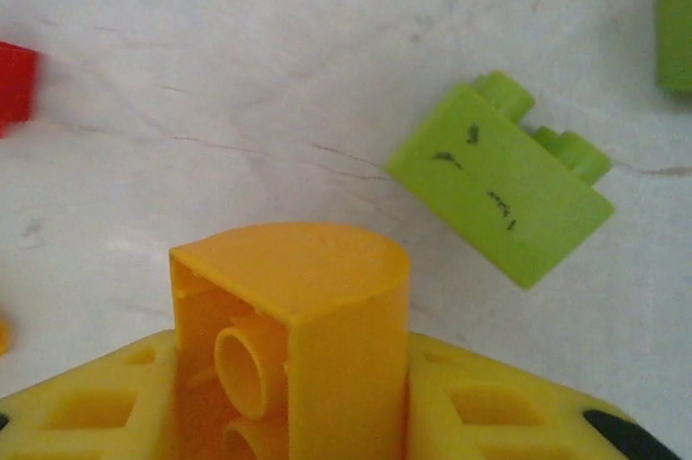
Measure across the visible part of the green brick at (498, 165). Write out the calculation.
Real size ≈ 3.1 cm
Edges: (434, 110), (583, 239)
Size in the image = √((583 - 434)² + (239 - 110)²) = 197 px
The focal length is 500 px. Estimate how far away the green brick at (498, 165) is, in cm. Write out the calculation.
Distance = focal length × real size / size in the image = 500 × 3.1 / 197 = 7.9 cm
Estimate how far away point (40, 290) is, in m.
0.14
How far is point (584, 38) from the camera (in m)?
0.10
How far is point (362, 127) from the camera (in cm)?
11.4
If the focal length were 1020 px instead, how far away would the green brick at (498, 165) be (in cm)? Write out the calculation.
Distance = focal length × real size / size in the image = 1020 × 3.1 / 197 = 16.1 cm
